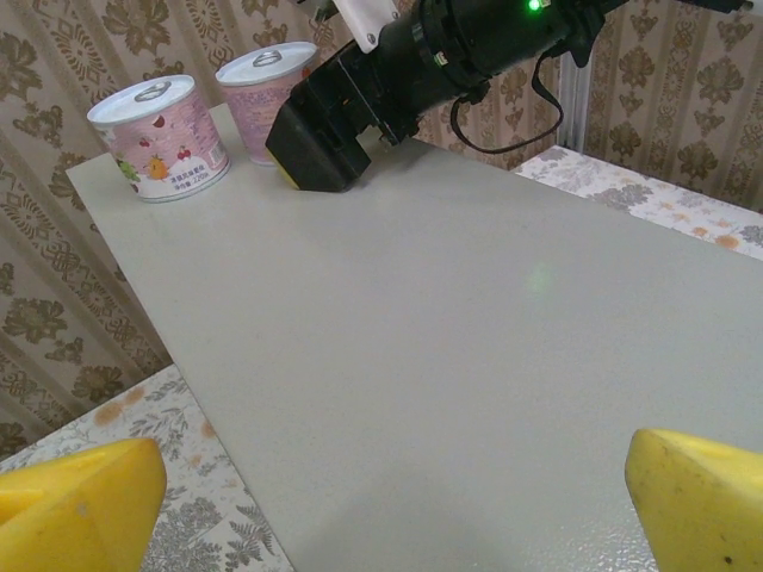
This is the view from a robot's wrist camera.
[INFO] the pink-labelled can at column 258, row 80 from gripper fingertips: 29.2 cm.
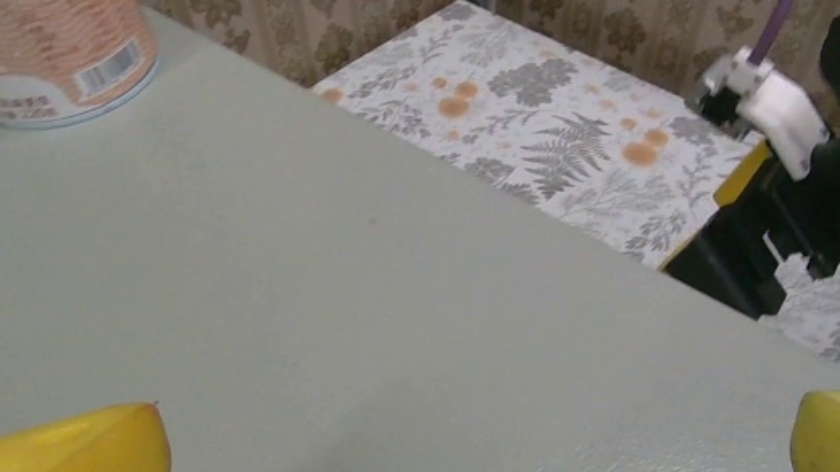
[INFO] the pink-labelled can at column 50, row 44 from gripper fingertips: 21.7 cm.
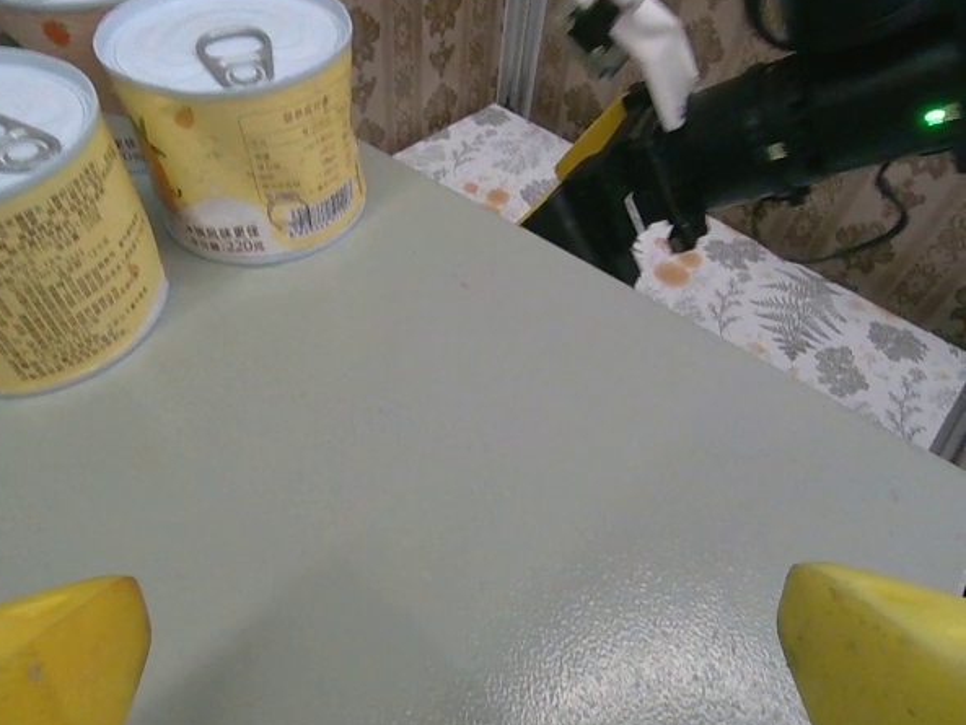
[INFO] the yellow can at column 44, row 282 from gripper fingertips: 13.3 cm.
